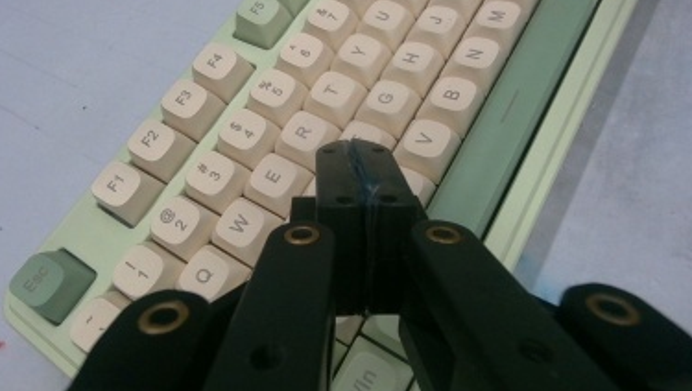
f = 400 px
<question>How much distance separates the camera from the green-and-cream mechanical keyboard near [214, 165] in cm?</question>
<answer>13.2</answer>
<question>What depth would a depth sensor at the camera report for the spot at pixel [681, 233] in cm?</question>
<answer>13.1</answer>
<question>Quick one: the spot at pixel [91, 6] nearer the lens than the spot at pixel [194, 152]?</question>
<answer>no</answer>
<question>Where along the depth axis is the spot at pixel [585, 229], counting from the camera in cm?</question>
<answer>13.6</answer>
